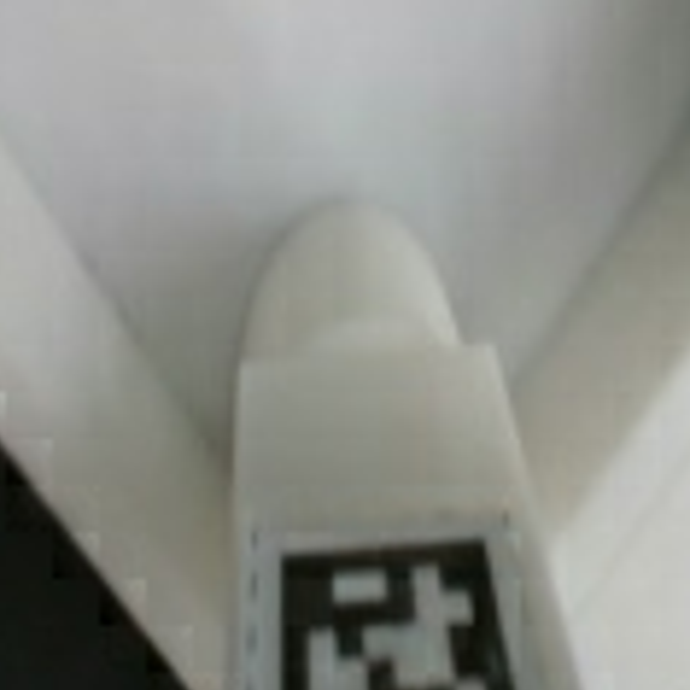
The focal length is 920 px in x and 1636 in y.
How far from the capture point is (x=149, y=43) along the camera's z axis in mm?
126

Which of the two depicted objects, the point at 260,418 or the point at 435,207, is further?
the point at 435,207

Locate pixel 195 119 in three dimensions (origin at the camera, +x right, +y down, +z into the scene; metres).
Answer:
(-0.021, -0.018, 0.129)

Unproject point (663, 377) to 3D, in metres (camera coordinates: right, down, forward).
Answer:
(0.041, 0.002, 0.118)

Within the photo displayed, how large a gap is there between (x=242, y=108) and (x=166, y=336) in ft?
0.074

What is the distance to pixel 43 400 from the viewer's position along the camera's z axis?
11.2 cm

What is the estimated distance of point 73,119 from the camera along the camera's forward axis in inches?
5.03

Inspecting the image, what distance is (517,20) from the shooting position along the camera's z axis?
13.0 cm

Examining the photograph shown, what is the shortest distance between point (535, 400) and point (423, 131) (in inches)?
1.11

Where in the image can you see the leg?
[406, 616]

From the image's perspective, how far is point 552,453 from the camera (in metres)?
0.128

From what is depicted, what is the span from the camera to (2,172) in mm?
125

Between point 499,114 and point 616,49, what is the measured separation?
0.056 feet

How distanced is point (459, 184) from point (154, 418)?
1.87 inches

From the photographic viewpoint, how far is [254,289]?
0.444 ft

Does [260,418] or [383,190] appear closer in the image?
[260,418]

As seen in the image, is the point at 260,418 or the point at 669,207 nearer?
the point at 260,418

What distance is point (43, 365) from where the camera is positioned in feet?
0.369
